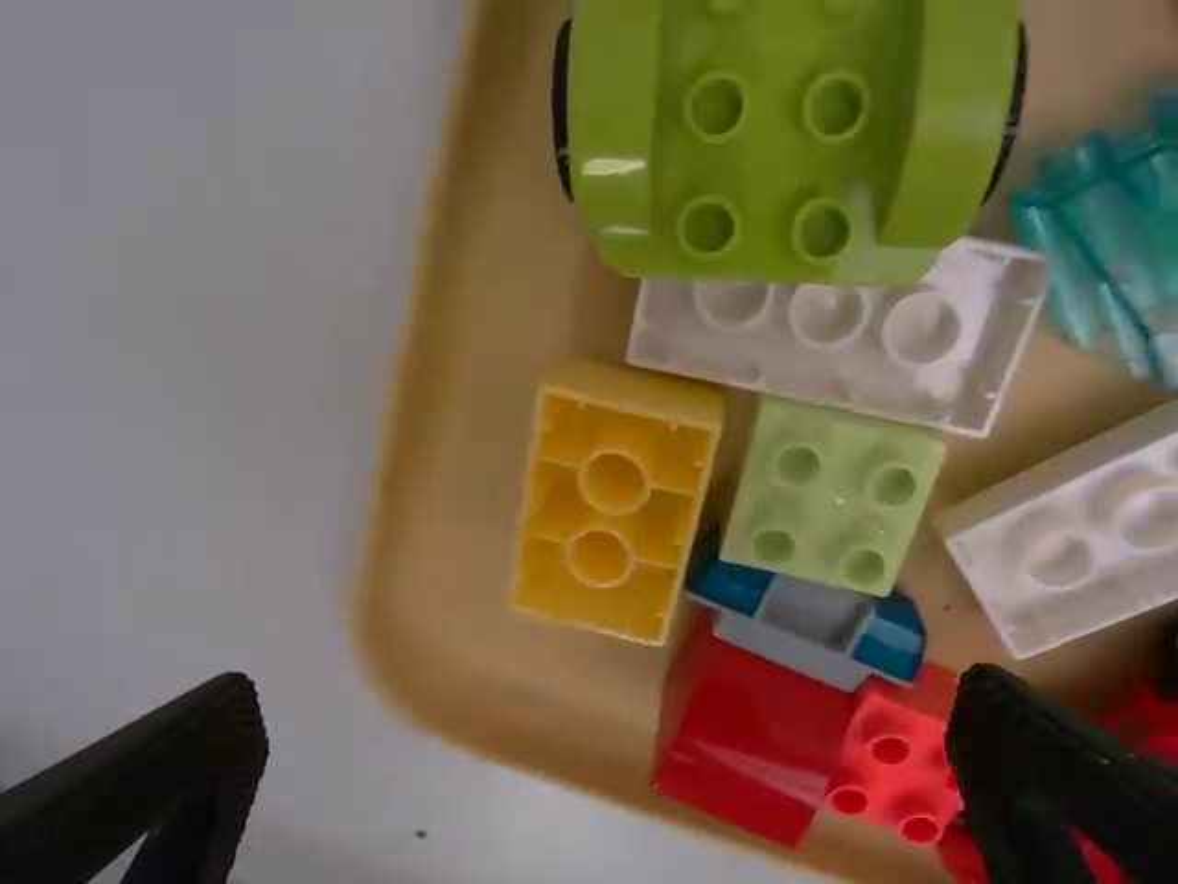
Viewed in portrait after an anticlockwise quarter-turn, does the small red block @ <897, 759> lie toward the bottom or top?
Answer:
top
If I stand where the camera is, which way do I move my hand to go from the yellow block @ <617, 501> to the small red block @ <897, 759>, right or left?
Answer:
right
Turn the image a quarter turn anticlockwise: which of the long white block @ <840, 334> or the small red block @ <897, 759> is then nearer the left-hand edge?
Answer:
the long white block
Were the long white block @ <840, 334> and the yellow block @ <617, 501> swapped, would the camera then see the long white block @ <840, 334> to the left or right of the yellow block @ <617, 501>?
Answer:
left
